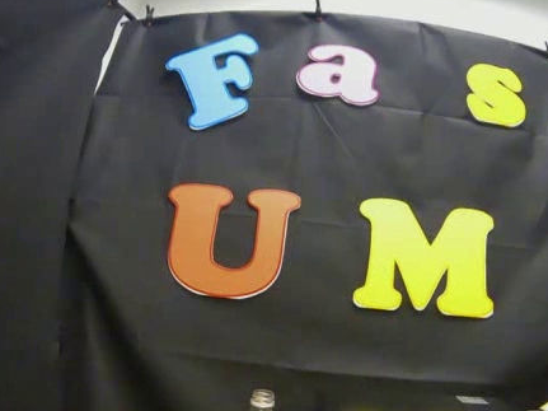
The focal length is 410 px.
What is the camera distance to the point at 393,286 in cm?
84.2

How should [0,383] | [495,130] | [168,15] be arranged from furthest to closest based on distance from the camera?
[168,15] > [495,130] > [0,383]

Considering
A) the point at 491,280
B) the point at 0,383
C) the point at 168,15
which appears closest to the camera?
the point at 0,383

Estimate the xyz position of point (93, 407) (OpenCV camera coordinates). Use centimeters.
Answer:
(-44.2, 53.3, 79.6)

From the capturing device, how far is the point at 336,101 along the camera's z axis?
3.408 feet

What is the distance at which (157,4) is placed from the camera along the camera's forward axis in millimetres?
1279

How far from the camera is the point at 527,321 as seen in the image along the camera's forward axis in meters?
0.763

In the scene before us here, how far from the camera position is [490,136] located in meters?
0.981

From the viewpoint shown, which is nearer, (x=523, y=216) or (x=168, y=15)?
(x=523, y=216)

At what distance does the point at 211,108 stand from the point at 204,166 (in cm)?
19.4

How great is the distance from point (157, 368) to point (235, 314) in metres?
0.233

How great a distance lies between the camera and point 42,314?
0.783 meters

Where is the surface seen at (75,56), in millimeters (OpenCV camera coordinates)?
(-494, -474, 915)

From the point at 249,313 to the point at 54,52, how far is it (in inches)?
34.20

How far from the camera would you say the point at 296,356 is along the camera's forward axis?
802 millimetres

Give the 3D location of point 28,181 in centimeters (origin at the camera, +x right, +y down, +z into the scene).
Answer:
(-53.4, -9.0, 78.8)

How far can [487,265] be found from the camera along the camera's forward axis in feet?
2.735

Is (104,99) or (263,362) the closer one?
(263,362)

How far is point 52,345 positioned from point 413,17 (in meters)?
1.502

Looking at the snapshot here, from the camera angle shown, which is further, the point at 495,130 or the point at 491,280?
the point at 495,130

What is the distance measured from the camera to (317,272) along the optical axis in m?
0.869

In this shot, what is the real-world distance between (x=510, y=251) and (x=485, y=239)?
2.83 inches

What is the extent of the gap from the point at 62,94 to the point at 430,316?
103.6 centimetres
